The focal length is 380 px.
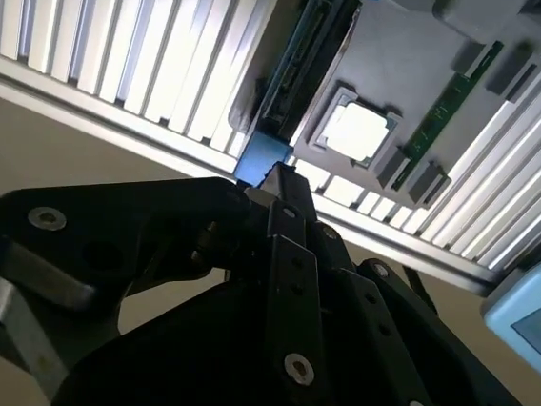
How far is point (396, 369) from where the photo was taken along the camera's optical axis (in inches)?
2.91

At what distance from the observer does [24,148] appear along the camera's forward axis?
357 millimetres

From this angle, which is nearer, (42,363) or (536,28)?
(42,363)

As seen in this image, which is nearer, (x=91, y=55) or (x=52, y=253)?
(x=52, y=253)

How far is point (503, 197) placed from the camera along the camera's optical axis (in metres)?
0.366

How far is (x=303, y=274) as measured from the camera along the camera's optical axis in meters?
0.092

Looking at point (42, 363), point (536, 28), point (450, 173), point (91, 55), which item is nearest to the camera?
point (42, 363)

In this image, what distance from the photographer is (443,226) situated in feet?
1.273

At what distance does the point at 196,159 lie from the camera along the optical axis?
0.359 meters

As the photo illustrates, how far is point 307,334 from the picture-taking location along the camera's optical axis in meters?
0.074

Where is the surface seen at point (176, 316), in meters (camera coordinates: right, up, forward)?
(-0.018, -0.022, 0.074)

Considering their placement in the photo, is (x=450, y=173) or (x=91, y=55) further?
(x=450, y=173)

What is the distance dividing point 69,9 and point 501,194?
0.414 metres

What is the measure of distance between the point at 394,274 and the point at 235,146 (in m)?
0.252

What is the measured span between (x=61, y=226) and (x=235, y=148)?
0.283 metres

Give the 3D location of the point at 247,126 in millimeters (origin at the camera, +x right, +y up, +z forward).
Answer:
(-20, 65, 322)

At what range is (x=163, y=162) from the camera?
1.170 ft

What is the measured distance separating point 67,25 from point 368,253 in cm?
35.1

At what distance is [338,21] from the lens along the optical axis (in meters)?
0.150

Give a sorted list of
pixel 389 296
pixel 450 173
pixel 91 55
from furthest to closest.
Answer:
1. pixel 450 173
2. pixel 91 55
3. pixel 389 296

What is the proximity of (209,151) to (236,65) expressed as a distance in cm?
8.2

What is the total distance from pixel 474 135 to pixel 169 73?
0.269 metres

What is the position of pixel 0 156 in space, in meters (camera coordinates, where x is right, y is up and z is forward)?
(-0.262, 0.045, 0.363)
